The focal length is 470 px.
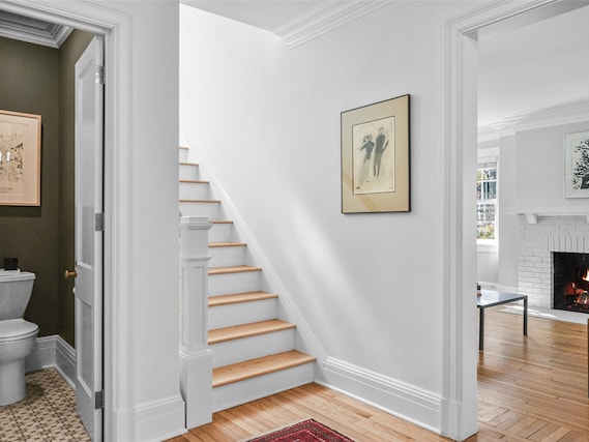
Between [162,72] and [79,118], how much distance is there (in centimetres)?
69

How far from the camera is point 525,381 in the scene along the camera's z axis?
3.46 metres

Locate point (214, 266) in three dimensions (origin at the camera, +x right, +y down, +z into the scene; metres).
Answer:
(-0.66, 0.38, 3.90)

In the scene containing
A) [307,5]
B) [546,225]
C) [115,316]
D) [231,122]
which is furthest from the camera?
[546,225]

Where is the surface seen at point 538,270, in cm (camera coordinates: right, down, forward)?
(331, 67, 635)

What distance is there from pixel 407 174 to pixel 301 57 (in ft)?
4.39

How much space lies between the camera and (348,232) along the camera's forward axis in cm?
314

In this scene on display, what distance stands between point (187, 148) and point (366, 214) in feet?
8.46

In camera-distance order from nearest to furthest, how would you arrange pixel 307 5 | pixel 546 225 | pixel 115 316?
pixel 115 316
pixel 307 5
pixel 546 225

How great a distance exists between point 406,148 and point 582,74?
2886 millimetres

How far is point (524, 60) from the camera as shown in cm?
414

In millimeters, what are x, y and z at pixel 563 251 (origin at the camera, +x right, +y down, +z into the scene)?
(3509, 391, 6098)

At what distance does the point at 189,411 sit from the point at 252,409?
0.43 meters

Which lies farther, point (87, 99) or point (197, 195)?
point (197, 195)

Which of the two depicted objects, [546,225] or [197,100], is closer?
[197,100]

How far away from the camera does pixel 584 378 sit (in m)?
3.54

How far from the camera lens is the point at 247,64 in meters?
4.01

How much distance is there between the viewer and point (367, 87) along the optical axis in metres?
2.97

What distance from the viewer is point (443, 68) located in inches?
99.0

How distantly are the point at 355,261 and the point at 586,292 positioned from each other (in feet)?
14.9

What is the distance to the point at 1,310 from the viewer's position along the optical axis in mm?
3307

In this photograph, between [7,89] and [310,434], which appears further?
[7,89]

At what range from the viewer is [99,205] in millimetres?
2451
